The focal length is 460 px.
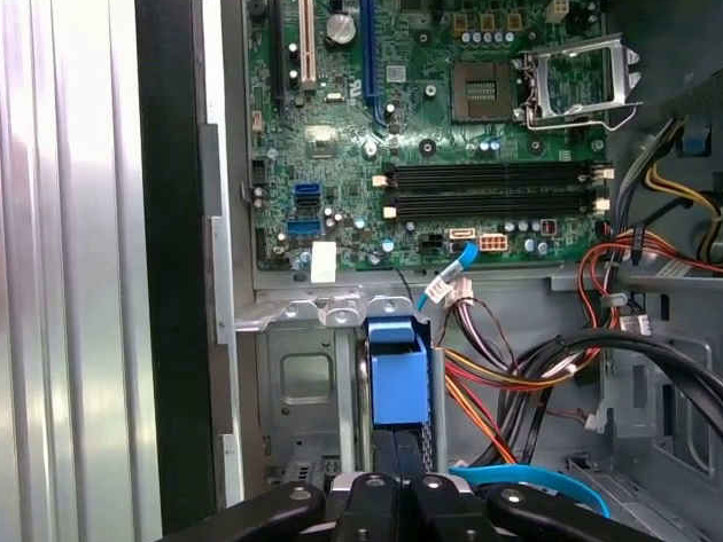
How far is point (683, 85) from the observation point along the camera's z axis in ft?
0.830

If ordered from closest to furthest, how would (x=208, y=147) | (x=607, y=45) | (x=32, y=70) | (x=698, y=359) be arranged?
(x=208, y=147)
(x=698, y=359)
(x=607, y=45)
(x=32, y=70)

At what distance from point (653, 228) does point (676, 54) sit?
4.73 inches

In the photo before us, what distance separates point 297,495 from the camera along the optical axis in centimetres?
10.5

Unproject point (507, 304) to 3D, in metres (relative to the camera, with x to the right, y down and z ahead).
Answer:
(0.105, 0.024, 0.325)

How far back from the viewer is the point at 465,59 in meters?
0.310

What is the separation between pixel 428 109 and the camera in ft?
1.016

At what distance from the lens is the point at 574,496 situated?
18.7 cm

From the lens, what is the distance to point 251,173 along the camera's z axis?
0.975ft

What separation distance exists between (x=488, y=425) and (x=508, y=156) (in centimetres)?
17.9

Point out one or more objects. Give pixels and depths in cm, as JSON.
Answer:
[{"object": "disk", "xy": [397, 379], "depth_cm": 17.1}, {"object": "motherboard", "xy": [455, 146], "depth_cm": 31.1}]

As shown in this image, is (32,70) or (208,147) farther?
(32,70)

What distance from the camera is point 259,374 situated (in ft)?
1.058

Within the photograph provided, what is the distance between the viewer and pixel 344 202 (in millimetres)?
308

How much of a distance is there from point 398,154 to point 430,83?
54mm

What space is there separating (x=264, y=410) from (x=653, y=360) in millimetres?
247

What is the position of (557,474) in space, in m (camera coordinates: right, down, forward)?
(0.086, 0.090, 0.197)

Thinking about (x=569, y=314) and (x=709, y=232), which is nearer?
(x=709, y=232)
